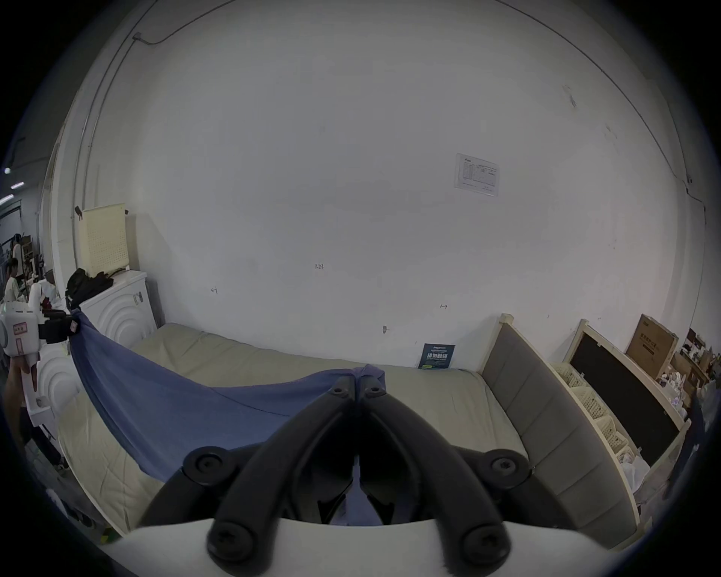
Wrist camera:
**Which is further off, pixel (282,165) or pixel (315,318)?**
Pixel (315,318).

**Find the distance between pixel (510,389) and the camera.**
701 millimetres.

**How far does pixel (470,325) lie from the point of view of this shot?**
1006 millimetres.

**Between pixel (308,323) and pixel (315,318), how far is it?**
50 millimetres.

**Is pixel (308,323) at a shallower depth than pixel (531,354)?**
No.

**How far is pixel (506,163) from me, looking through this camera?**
735 millimetres.

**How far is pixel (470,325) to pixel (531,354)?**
385 millimetres.

